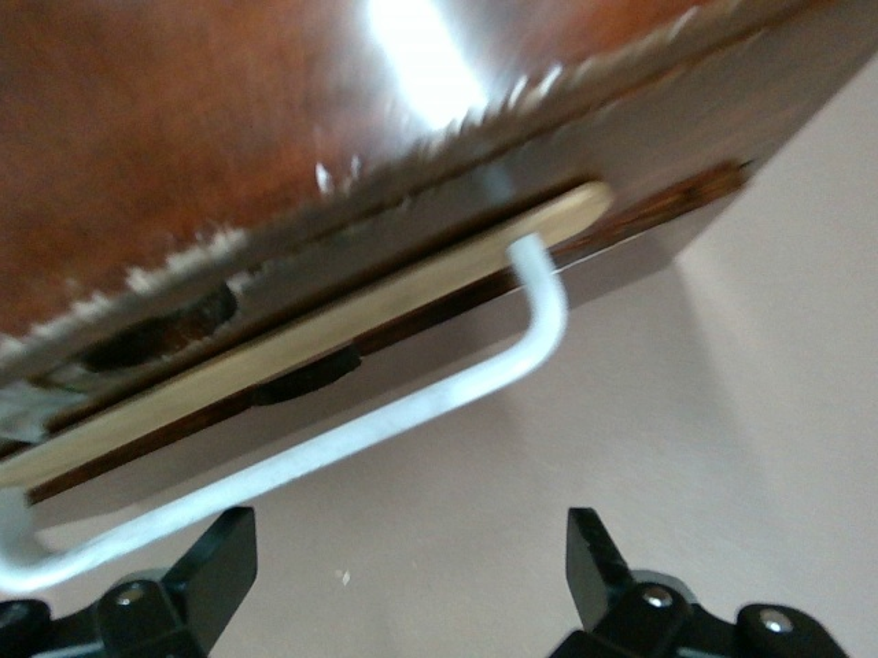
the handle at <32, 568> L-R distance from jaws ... left: 90 millimeters
